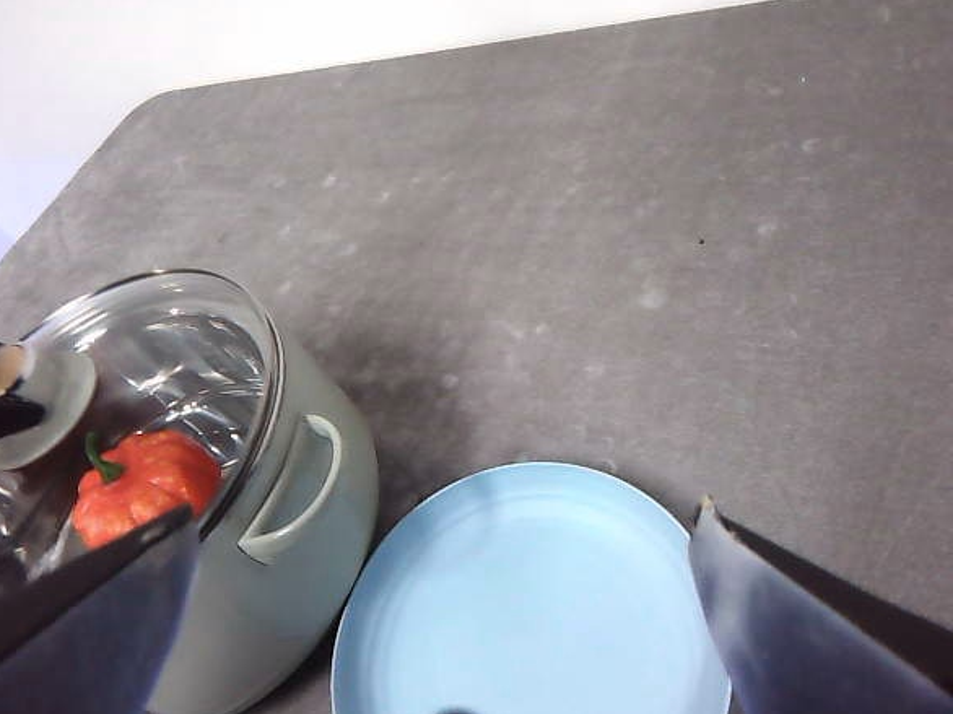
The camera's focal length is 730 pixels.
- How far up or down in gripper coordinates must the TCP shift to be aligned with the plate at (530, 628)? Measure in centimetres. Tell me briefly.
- Shift 18.6 cm down.
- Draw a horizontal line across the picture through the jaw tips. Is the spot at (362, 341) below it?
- No.
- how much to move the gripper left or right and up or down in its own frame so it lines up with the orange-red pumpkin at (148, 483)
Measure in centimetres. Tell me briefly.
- Move 16.1 cm left and 12.4 cm down.
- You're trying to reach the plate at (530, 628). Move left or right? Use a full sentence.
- Aligning the TCP with the plate at (530, 628) requires a shift to the right.
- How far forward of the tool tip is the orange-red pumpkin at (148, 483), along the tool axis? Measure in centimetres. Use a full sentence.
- The approach depth from the fingertips to the orange-red pumpkin at (148, 483) is about 24.0 cm.
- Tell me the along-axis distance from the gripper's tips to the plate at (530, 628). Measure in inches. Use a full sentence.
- Along where the gripper points, the separation between its tips and the plate at (530, 628) is 7.7 in.
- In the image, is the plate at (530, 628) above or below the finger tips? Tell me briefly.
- The plate at (530, 628) appears below the finger tips in the image.
